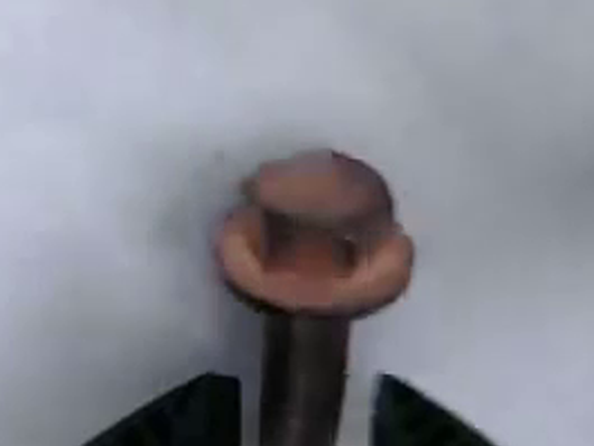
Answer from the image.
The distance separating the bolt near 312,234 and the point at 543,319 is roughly 4.0 cm.
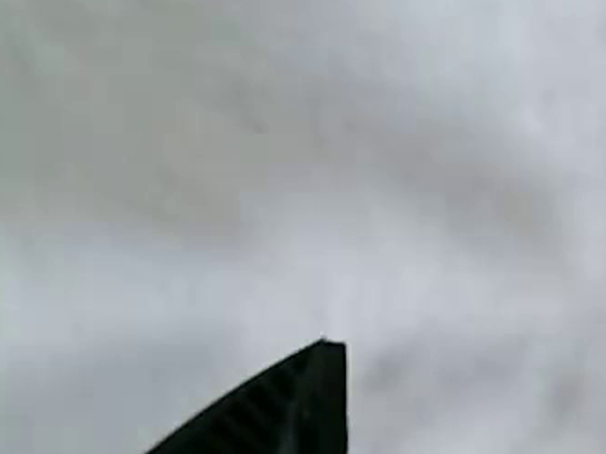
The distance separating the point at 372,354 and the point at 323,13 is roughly 6.1 cm.
